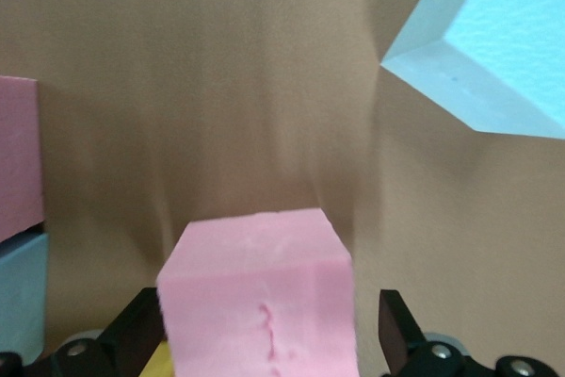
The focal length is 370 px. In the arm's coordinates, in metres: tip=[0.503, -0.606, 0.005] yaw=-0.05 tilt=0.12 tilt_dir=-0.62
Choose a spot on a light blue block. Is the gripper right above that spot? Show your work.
Light blue block: at (494, 40)
Going straight down, the gripper lands at: (270, 309)
Gap right in the picture ≈ 0.069 m
Gap up in the picture ≈ 0.108 m
Picture right, in the arm's axes = (cos(yaw), sin(yaw)) = (cos(-0.05), sin(-0.05)) = (0.999, -0.050)
Picture up, in the arm's axes = (-sin(yaw), cos(yaw)) = (0.050, 0.999)
Move = gap right × picture right + gap up × picture up = 0.069 × (0.999, -0.050) + 0.108 × (0.050, 0.999) = (0.074, 0.104) m
New position = tip + move = (0.503, -0.606) + (0.074, 0.104) = (0.577, -0.502) m
Length of the move = √(0.074² + 0.104²) = 0.128 m
Lined up (within 0.02 m)? 0.128 ≥ 0.02, so no
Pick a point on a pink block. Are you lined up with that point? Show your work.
Pink block: at (256, 287)
Going straight down, the gripper lands at: (270, 309)
Gap right in the picture ≈ -0.006 m
Gap up in the picture ≈ 0.032 m
Picture right, in the arm's axes = (cos(yaw), sin(yaw)) = (cos(-0.05), sin(-0.05)) = (0.999, -0.050)
Picture up, in the arm's axes = (-sin(yaw), cos(yaw)) = (0.050, 0.999)
Move = gap right × picture right + gap up × picture up = -0.006 × (0.999, -0.050) + 0.032 × (0.050, 0.999) = (-0.004, 0.032) m
New position = tip + move = (0.503, -0.606) + (-0.004, 0.032) = (0.499, -0.574) m
Length of the move = √((-0.004)² + 0.032²) = 0.032 m
Lined up (within 0.02 m)? 0.032 ≥ 0.02, so no
